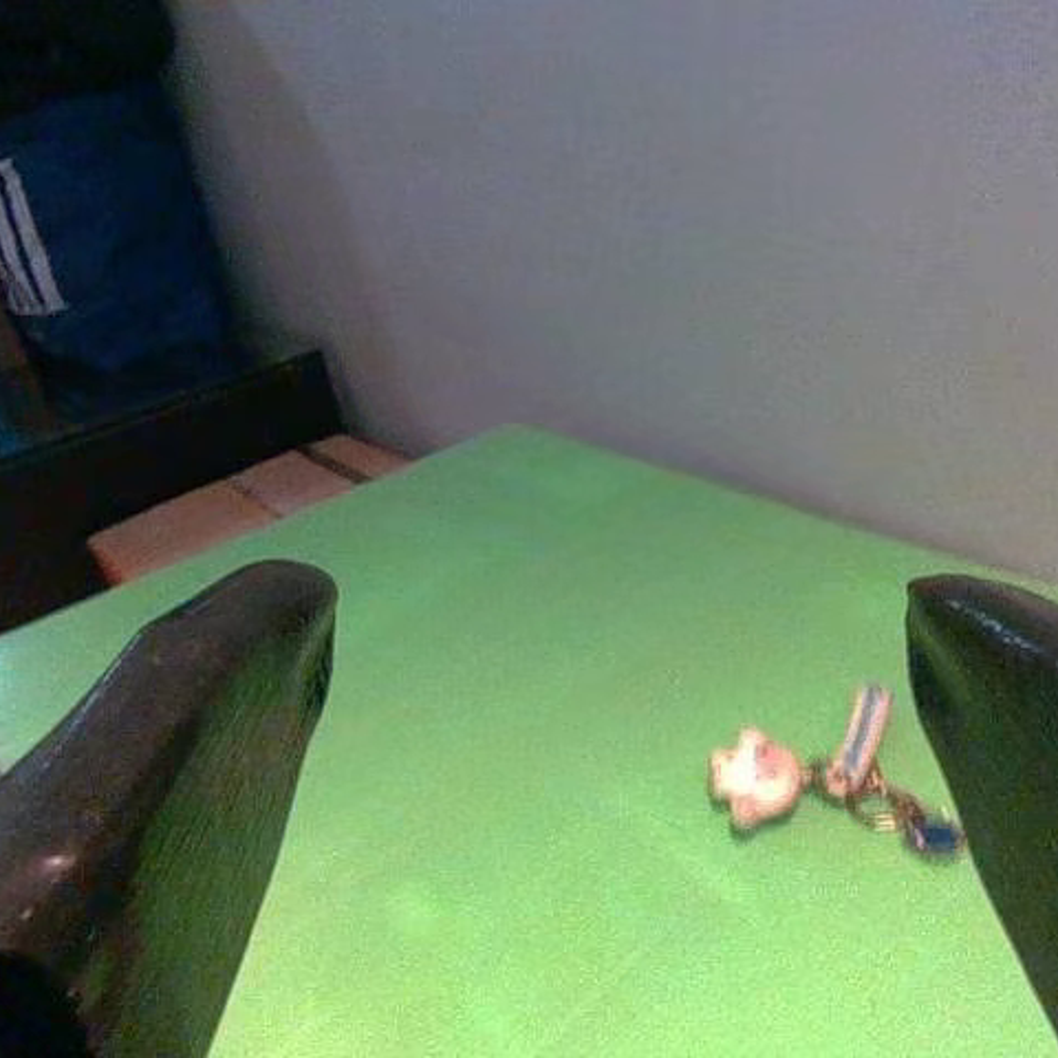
Could a parallel gripper set to 0.5 inches close around the small pink charm at (757, 776)? Return a boolean. False
What distance is the small pink charm at (757, 776) from the camera at (inches)? Roughly is fine. Reply in plain English. 14 inches.
